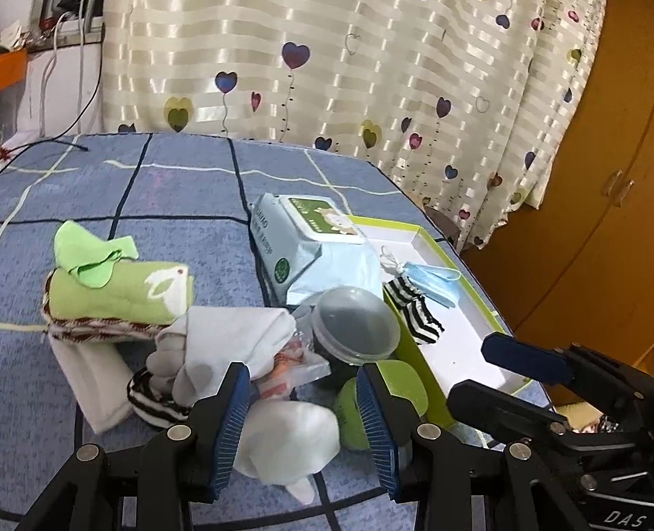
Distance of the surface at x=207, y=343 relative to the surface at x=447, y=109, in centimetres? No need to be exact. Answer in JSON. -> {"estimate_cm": 95}
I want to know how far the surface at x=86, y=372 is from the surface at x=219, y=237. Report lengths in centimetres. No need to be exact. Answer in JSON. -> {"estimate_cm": 21}
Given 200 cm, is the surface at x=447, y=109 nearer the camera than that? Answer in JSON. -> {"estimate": true}
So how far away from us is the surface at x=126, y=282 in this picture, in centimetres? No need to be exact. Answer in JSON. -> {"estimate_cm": 18}
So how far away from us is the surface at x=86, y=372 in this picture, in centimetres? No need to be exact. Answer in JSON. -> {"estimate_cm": 16}
